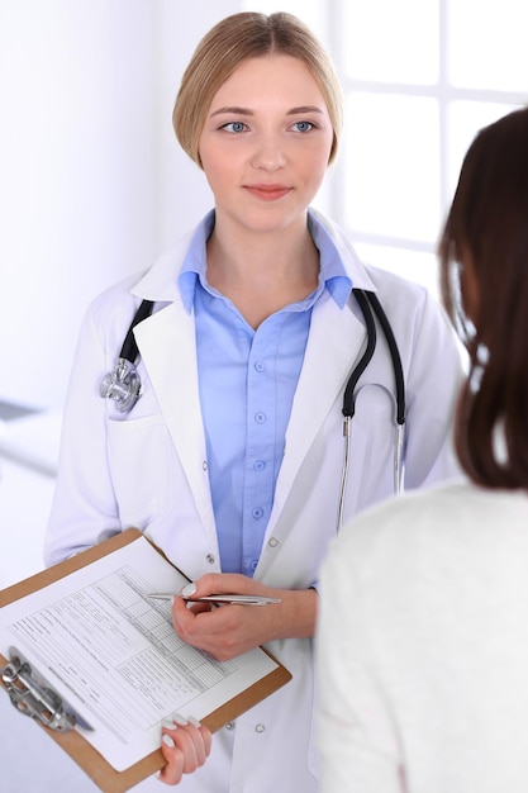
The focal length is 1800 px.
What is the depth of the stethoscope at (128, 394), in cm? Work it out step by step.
Endpoints: (100, 396), (404, 396)
Real size ≈ 31.2 cm
Size in the image = 404 − 100 = 304 px
Depth = focal length × real size / size in the image = 1800 × 31.2 / 304 = 184.7 cm
